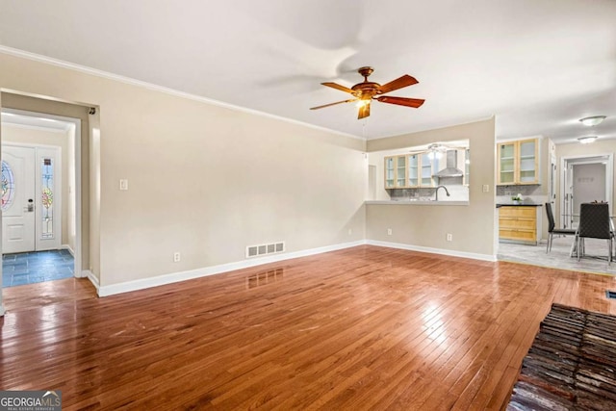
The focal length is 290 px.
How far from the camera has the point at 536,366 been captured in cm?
129

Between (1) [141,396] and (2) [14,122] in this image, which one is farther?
(2) [14,122]

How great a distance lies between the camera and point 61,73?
123 inches

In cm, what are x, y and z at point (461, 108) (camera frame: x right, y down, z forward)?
(245, -155, 463)

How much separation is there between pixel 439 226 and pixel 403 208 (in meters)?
0.85

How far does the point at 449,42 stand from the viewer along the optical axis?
2.68 m

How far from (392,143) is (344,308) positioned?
4557 mm

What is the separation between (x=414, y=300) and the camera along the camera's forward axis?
3.24 m

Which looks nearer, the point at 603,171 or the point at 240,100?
the point at 240,100

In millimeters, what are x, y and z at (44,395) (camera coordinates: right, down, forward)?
(-1554, 1119, 1709)

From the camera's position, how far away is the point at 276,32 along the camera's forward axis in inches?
99.4

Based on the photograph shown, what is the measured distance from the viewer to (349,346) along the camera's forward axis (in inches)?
89.7

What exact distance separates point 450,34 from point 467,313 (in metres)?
2.63

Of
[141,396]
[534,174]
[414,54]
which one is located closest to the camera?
[141,396]

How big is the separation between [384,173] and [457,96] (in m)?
5.26

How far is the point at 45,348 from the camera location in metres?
2.23

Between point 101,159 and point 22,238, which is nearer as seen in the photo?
point 101,159

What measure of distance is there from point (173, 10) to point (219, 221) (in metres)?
2.81

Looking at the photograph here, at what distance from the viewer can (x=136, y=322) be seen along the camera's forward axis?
269 centimetres

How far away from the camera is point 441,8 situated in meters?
2.19

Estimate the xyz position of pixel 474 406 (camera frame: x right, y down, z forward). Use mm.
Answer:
(932, 1122, 1615)

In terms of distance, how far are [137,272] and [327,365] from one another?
2800mm

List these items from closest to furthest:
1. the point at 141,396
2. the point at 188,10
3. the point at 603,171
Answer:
the point at 141,396 → the point at 188,10 → the point at 603,171
